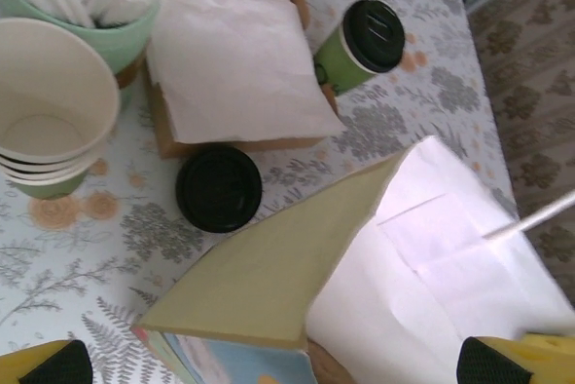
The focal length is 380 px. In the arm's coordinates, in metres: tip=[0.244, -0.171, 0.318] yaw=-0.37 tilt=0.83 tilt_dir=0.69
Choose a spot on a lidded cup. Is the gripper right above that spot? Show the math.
Lidded cup: at (361, 46)
Where the gripper would land: (120, 326)
Error right in the image ≈ 0.216 m
Error up in the image ≈ 0.296 m
Image right, in the arm's axes = (cos(yaw), sin(yaw)) = (cos(-0.37), sin(-0.37)) = (0.932, -0.362)
Image up, in the arm's axes = (-sin(yaw), cos(yaw)) = (0.362, 0.932)
Move = error right · image right + error up · image up = 0.216 · (0.932, -0.362) + 0.296 · (0.362, 0.932) = (0.308, 0.198) m
New position = tip + move = (0.244, -0.171) + (0.308, 0.198) = (0.552, 0.027) m
Distance to move = √(0.308² + 0.198²) = 0.366 m
Lined up (within 0.02 m)? 0.366 ≥ 0.02, so no
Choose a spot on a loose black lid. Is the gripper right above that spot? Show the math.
Loose black lid: at (218, 187)
Where the gripper would land: (120, 326)
Error right in the image ≈ 0.085 m
Error up in the image ≈ 0.141 m
Image right, in the arm's axes = (cos(yaw), sin(yaw)) = (cos(-0.37), sin(-0.37)) = (0.932, -0.362)
Image up, in the arm's axes = (-sin(yaw), cos(yaw)) = (0.362, 0.932)
Move = error right · image right + error up · image up = 0.085 · (0.932, -0.362) + 0.141 · (0.362, 0.932) = (0.130, 0.101) m
New position = tip + move = (0.244, -0.171) + (0.130, 0.101) = (0.374, -0.070) m
Distance to move = √(0.130² + 0.101²) = 0.165 m
Lined up (within 0.02 m)? 0.165 ≥ 0.02, so no
